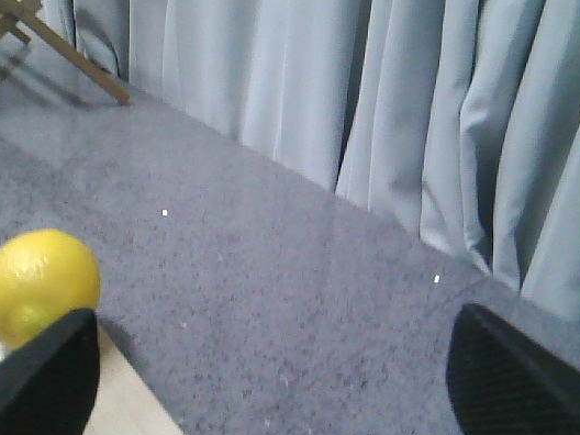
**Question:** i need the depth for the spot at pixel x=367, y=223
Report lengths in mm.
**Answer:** 566

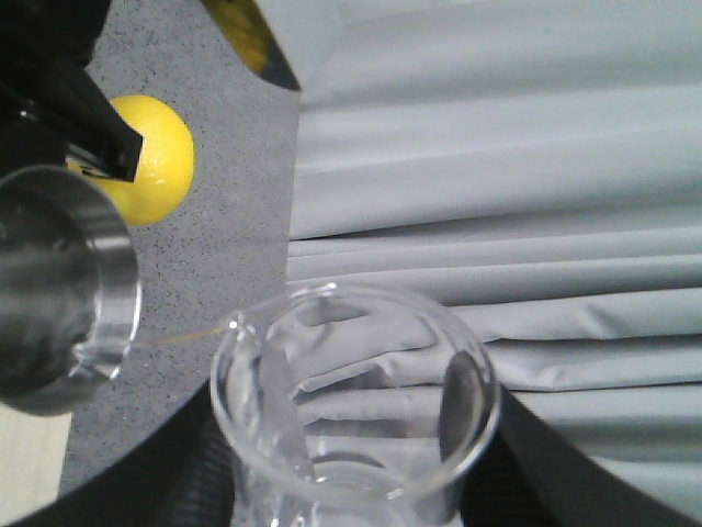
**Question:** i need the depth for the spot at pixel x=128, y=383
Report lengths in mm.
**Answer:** 379

